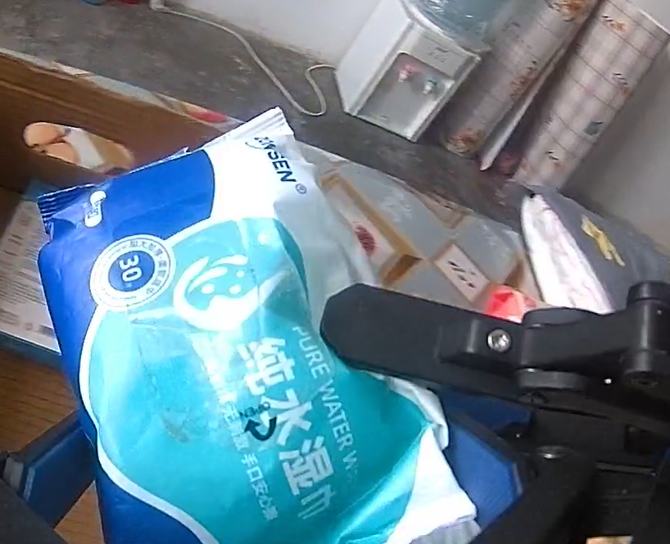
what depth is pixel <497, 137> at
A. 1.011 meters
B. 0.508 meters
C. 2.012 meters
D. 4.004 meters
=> C. 2.012 meters
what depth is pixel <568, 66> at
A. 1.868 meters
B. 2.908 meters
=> A. 1.868 meters
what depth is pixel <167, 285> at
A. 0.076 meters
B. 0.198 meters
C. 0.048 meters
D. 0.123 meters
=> D. 0.123 meters
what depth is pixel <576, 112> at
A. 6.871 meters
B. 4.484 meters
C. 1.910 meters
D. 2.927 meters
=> C. 1.910 meters
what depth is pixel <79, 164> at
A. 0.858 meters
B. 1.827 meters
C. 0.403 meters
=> C. 0.403 meters
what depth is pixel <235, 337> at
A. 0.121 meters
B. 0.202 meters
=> A. 0.121 meters
